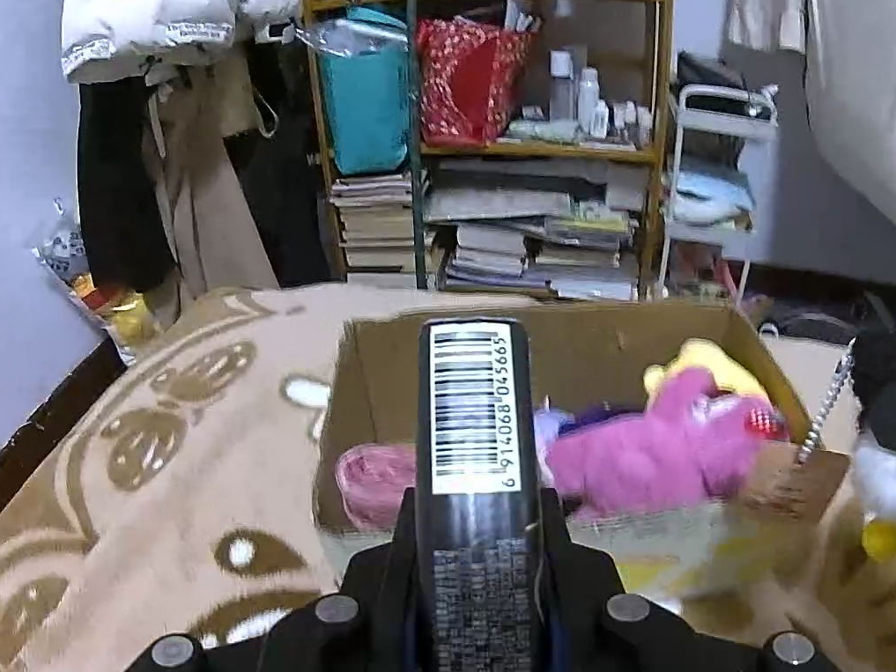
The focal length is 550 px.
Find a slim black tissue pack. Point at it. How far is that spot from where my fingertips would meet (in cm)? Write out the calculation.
Where the fingertips would meet: at (479, 507), depth ~ 13.1 cm
Slim black tissue pack: at (480, 496), depth ~ 8.3 cm
Forward = object depth - fingertip depth = 8.3 - 13.1 = -4.8 cm
Right of the fingertips ~ 0.0 cm
Down from the fingertips ~ -1.5 cm
Total distance = sqrt(forward**2 + right**2 + down**2) = sqrt((-4.8)**2 + 0.0**2 + (-1.5)**2) = 5.0 cm
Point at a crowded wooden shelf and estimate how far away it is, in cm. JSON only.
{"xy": [489, 144], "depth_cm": 99.1}
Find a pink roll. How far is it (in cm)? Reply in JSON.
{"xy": [370, 478], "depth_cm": 18.8}
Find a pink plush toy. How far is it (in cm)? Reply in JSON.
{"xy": [647, 452], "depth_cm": 21.7}
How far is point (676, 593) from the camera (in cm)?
27.3
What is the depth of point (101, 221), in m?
0.84
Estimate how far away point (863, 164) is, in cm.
69.3
